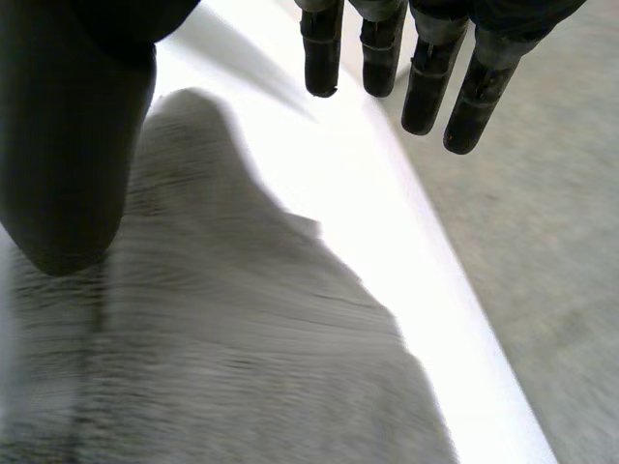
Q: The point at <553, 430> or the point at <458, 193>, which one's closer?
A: the point at <553, 430>
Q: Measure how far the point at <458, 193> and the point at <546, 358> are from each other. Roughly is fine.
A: 12 inches
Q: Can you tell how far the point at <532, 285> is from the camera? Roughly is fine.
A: 24 inches
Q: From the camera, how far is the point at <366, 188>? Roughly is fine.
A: 21 inches
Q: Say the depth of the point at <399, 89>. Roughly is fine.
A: 33 inches
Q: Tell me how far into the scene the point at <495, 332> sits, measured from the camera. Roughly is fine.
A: 24 inches
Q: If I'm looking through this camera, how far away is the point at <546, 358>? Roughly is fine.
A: 22 inches
